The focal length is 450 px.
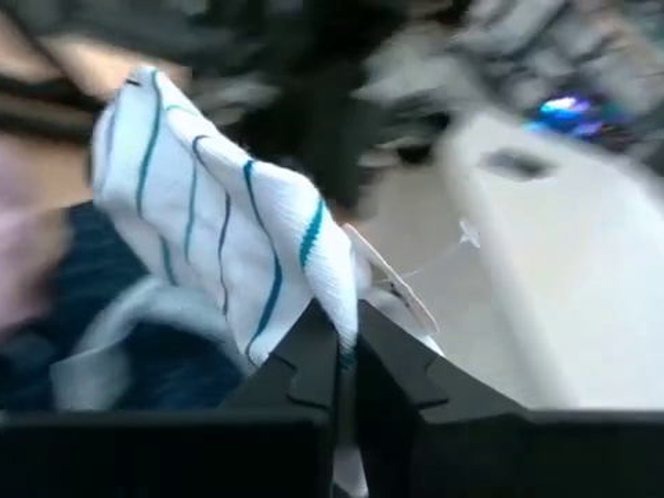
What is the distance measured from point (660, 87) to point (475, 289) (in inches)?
136.66

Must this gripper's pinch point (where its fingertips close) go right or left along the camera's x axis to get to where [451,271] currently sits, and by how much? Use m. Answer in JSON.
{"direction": "right", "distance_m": 0.081}

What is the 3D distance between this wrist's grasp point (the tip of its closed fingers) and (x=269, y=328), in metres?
0.018

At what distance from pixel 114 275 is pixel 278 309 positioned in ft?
0.739

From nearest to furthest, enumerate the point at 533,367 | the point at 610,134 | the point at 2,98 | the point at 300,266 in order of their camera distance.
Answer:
the point at 300,266, the point at 533,367, the point at 2,98, the point at 610,134

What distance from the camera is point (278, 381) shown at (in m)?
0.066

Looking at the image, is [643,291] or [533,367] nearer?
[533,367]

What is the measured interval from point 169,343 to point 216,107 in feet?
0.512

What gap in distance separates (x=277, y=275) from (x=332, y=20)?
0.637 ft

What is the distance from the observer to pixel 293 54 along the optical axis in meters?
0.250

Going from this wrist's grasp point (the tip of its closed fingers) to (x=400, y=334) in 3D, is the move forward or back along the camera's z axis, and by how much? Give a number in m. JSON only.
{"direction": "back", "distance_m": 0.023}

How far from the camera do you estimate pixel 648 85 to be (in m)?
3.037

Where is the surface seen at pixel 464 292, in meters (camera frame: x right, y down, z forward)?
(0.087, 0.029, 0.308)

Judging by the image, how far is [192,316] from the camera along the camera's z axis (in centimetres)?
29.4

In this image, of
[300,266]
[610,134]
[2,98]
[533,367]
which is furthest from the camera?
[610,134]

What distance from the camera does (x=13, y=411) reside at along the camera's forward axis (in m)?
0.232

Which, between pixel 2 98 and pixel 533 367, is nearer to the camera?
pixel 533 367

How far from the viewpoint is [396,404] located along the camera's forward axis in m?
0.067

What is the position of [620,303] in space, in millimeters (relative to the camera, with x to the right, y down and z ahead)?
(310, 59, 509)

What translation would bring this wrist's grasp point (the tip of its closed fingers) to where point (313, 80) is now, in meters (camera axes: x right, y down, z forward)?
(-0.012, -0.111, 0.138)

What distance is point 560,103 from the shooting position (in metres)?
3.082

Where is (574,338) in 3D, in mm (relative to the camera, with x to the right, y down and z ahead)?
(278, 103, 540)

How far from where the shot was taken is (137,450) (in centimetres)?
3.3

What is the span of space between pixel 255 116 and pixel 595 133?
3.310 metres

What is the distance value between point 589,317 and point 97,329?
1.674 feet

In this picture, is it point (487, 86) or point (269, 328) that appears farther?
point (487, 86)

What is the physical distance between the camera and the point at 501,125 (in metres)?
0.454
